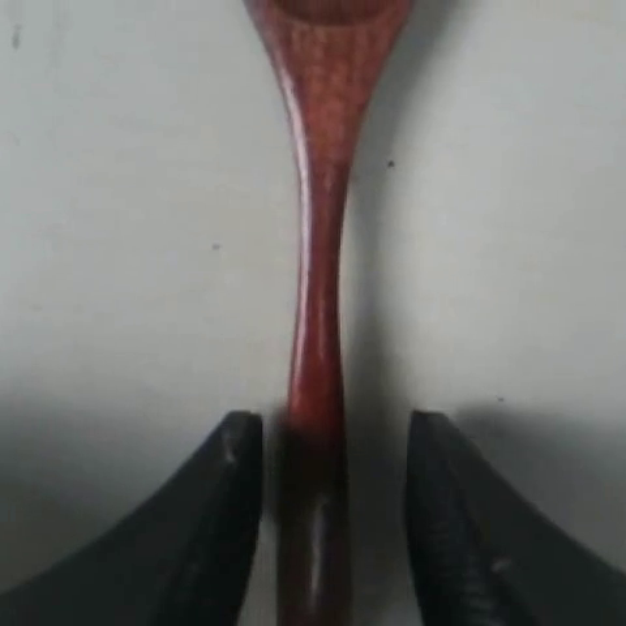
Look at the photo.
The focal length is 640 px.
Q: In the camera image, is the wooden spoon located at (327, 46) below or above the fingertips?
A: Above
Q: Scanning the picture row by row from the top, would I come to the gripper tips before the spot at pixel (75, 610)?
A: Yes
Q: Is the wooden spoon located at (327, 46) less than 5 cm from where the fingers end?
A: No
